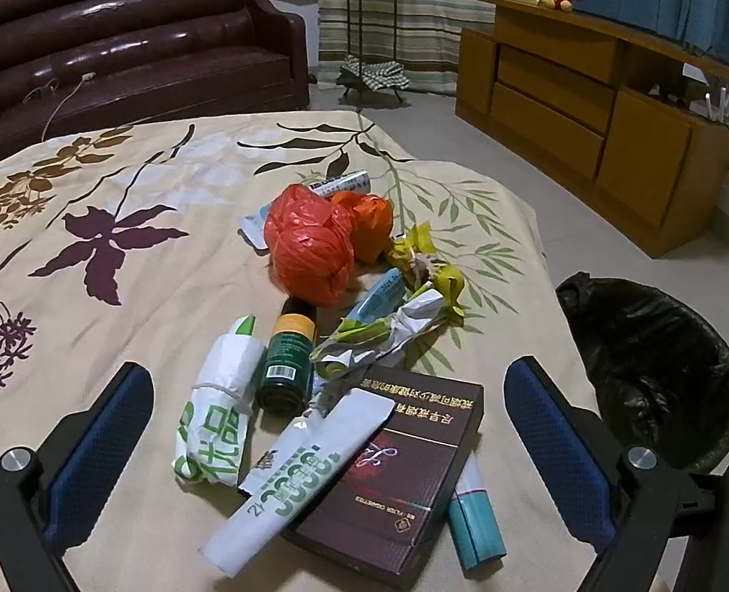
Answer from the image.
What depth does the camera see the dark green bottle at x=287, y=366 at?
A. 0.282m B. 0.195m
B. 0.195m
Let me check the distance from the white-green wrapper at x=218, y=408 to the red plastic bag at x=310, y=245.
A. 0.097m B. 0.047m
A. 0.097m
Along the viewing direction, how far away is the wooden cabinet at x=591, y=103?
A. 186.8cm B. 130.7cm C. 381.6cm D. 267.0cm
B. 130.7cm
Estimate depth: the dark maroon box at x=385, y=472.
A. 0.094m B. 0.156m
B. 0.156m
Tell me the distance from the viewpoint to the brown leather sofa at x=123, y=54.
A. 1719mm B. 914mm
A. 1719mm
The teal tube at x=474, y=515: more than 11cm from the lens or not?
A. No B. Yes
B. Yes
